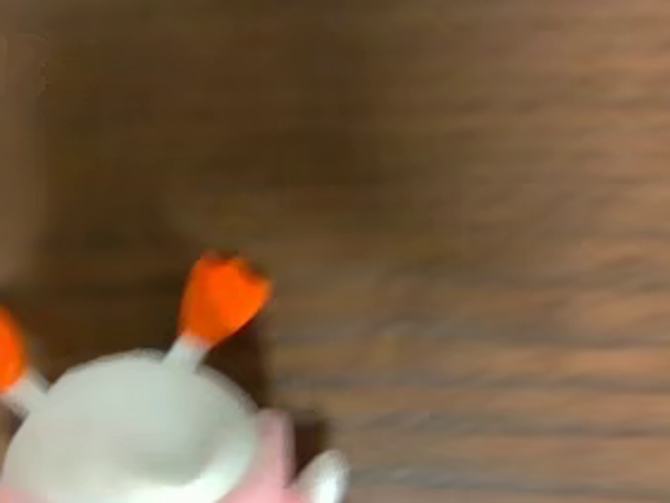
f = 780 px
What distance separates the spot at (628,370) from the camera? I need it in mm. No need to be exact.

approximately 174 millimetres

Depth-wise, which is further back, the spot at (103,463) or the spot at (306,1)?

the spot at (306,1)

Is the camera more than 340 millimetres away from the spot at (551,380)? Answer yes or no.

no

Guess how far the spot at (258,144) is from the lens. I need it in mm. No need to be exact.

approximately 169 millimetres

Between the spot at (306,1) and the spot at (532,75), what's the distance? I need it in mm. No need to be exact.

approximately 52 millimetres

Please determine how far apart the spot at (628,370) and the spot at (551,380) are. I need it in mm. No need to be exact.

approximately 17 millimetres

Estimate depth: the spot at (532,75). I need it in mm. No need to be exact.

approximately 174 millimetres

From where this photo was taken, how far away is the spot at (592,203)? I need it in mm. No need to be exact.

approximately 175 millimetres

